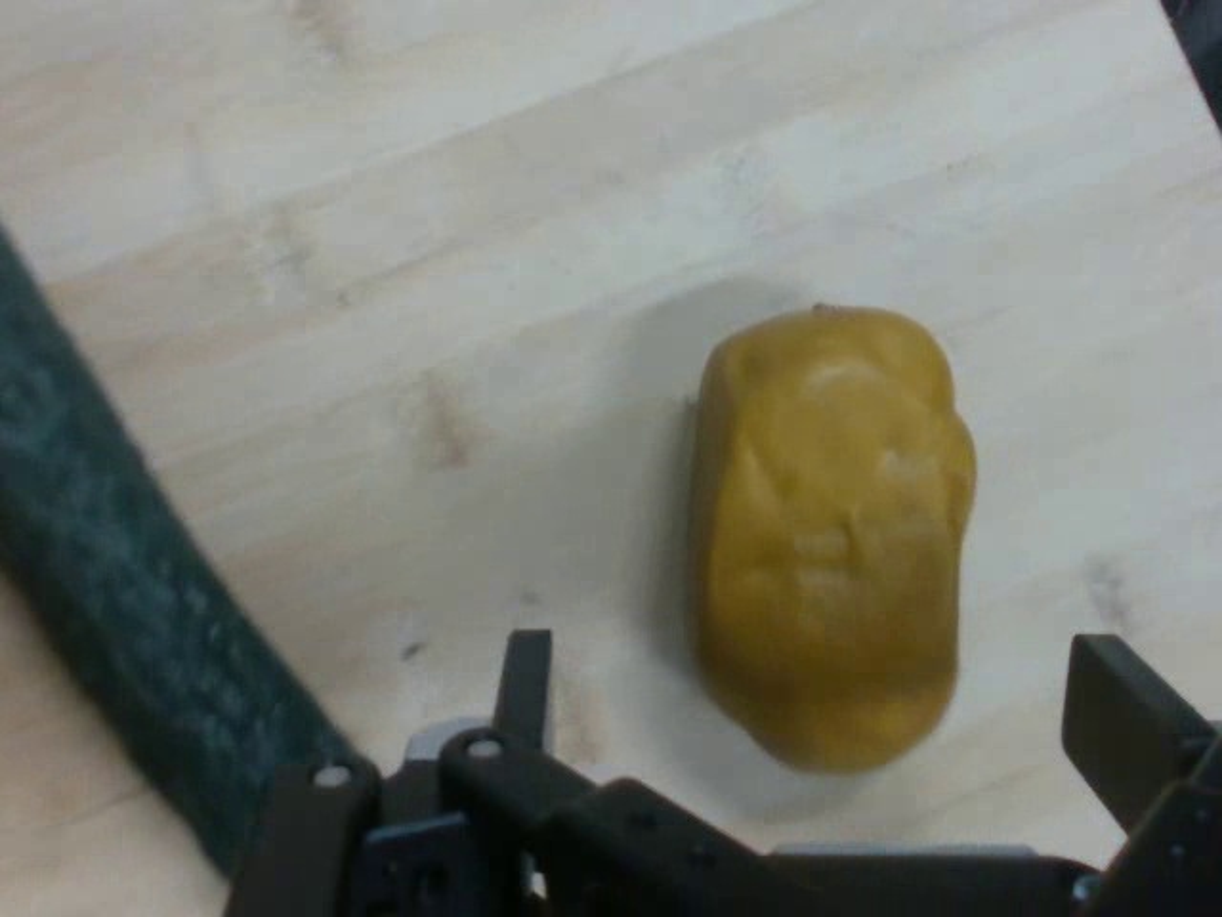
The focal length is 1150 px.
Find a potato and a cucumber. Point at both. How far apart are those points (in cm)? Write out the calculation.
Potato: at (831, 532), depth ≈ 21.9 cm
Cucumber: at (134, 614), depth ≈ 22.7 cm
Offset across the image ≈ 13.6 cm
Depth offset = 22.7 - 21.9 = 0.8 cm
Straight-line distance = √(offset across the image² + depth offset²) = √(13.6² + 0.8²) = 13.6 cm
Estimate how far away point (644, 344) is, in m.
0.27
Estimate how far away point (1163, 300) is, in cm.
27.5
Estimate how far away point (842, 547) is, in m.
0.22
